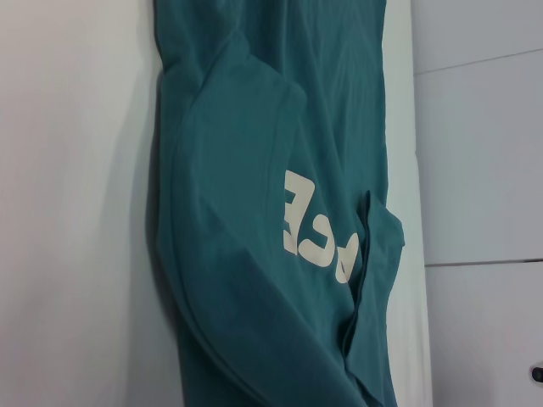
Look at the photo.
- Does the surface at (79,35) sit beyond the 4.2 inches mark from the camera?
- yes
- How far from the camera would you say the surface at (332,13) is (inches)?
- roughly 19.4 inches
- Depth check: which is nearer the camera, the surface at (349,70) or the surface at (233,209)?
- the surface at (233,209)
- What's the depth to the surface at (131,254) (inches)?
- roughly 7.8 inches
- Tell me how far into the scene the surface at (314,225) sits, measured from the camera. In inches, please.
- roughly 14.0 inches
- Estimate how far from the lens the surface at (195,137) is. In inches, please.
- roughly 8.3 inches
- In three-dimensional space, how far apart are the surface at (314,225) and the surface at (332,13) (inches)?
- roughly 9.5 inches
